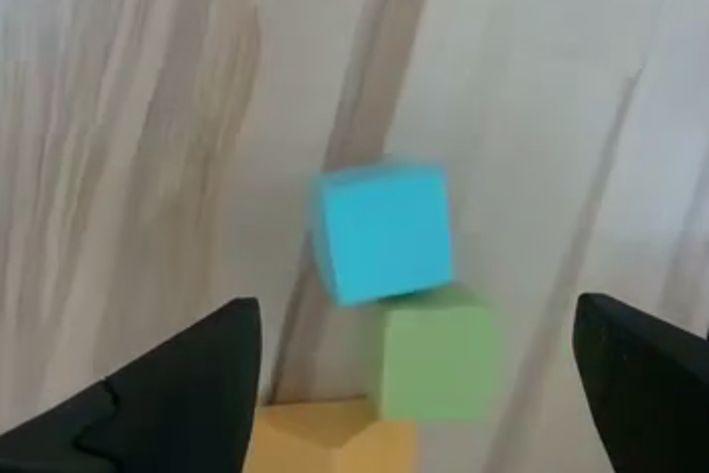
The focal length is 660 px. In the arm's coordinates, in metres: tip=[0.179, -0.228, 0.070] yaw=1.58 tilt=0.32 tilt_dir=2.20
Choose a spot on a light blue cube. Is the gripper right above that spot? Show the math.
Light blue cube: pixel (382, 233)
Going straight down, the gripper lands at: (350, 263)
Gap right in the picture ≈ 0.008 m
Gap up in the picture ≈ 0.007 m
Picture right, in the arm's axes = (cos(yaw), sin(yaw)) = (cos(1.58), sin(1.58)) = (-0.009, 1.000)
Picture up, in the arm's axes = (-sin(yaw), cos(yaw)) = (-1.000, -0.009)
Move = gap right × picture right + gap up × picture up = 0.008 × (-0.009, 1.000) + 0.007 × (-1.000, -0.009) = (-0.007, 0.008) m
New position = tip + move = (0.179, -0.228) + (-0.007, 0.008) = (0.172, -0.220) m
Distance to move = √((-0.007)² + 0.008²) = 0.011 m
Lined up (within 0.02 m)? 0.011 < 0.02, so yes
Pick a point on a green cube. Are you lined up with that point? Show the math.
Green cube: pixel (437, 356)
Going straight down, the gripper lands at: (350, 263)
Gap right in the picture ≈ 0.022 m
Gap up in the picture ≈ -0.024 m
Picture right, in the arm's axes = (cos(yaw), sin(yaw)) = (cos(1.58), sin(1.58)) = (-0.009, 1.000)
Picture up, in the arm's axes = (-sin(yaw), cos(yaw)) = (-1.000, -0.009)
Move = gap right × picture right + gap up × picture up = 0.022 × (-0.009, 1.000) + (-0.024) × (-1.000, -0.009) = (0.024, 0.022) m
New position = tip + move = (0.179, -0.228) + (0.024, 0.022) = (0.203, -0.206) m
Distance to move = √(0.024² + 0.022²) = 0.033 m
Lined up (within 0.02 m)? 0.033 ≥ 0.02, so no
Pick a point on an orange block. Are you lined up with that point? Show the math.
Orange block: pixel (326, 469)
Going straight down, the gripper lands at: (350, 263)
Gap right in the picture ≈ -0.004 m
Gap up in the picture ≈ -0.054 m
Picture right, in the arm's axes = (cos(yaw), sin(yaw)) = (cos(1.58), sin(1.58)) = (-0.009, 1.000)
Picture up, in the arm's axes = (-sin(yaw), cos(yaw)) = (-1.000, -0.009)
Move = gap right × picture right + gap up × picture up = -0.004 × (-0.009, 1.000) + (-0.054) × (-1.000, -0.009) = (0.054, -0.004) m
New position = tip + move = (0.179, -0.228) + (0.054, -0.004) = (0.233, -0.232) m
Distance to move = √(0.054² + (-0.004)²) = 0.054 m
Lined up (within 0.02 m)? 0.054 ≥ 0.02, so no
